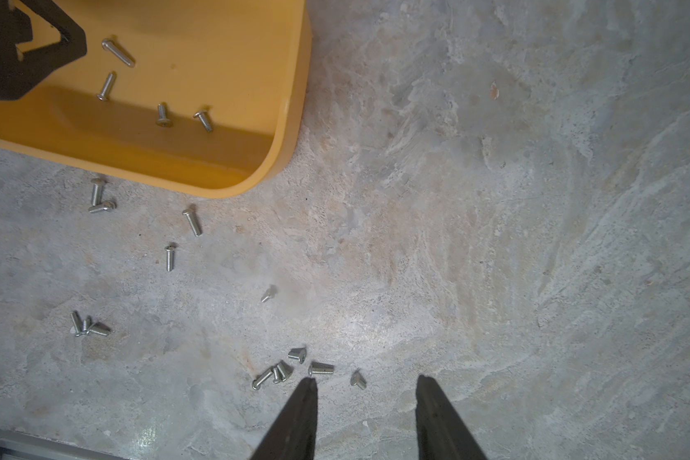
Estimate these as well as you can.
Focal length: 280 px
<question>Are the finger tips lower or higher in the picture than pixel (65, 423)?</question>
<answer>higher</answer>
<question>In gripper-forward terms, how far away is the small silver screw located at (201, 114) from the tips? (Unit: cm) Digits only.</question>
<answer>18.9</answer>
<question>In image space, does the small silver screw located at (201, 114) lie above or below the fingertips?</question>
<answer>above</answer>
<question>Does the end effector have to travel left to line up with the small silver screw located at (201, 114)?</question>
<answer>yes</answer>
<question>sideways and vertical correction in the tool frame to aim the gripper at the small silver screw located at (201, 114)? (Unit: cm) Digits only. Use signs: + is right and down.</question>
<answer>(-14.3, -6.5)</answer>
